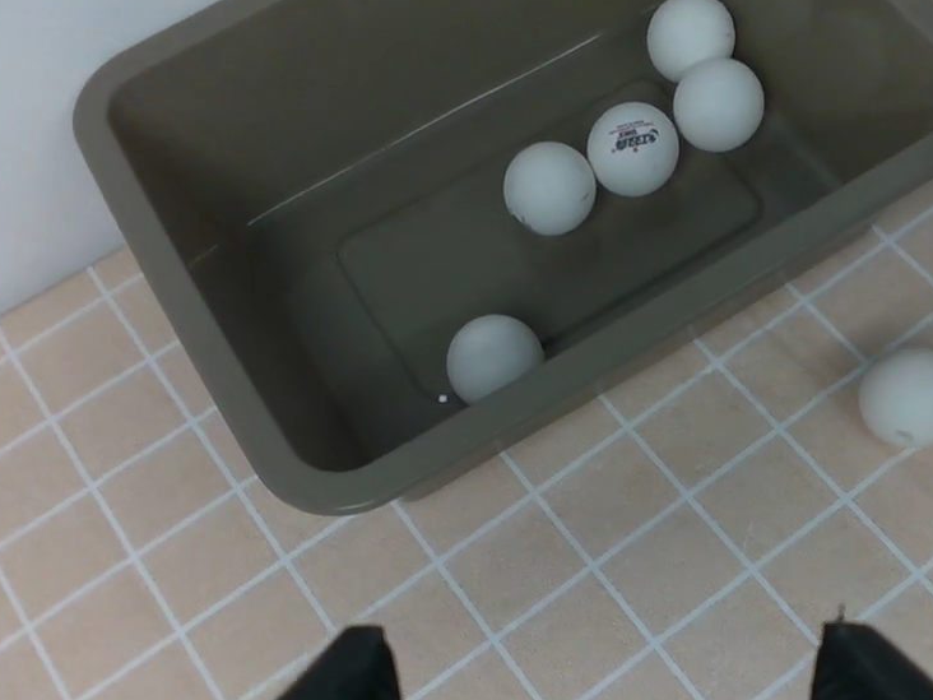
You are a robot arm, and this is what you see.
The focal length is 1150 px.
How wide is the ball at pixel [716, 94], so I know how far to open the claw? 3.9 cm.
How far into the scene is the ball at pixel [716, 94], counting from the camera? 49.7 cm.
